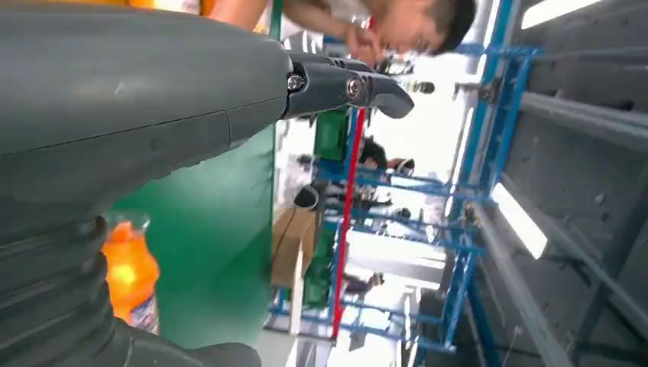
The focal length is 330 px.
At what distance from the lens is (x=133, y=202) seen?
0.48 metres
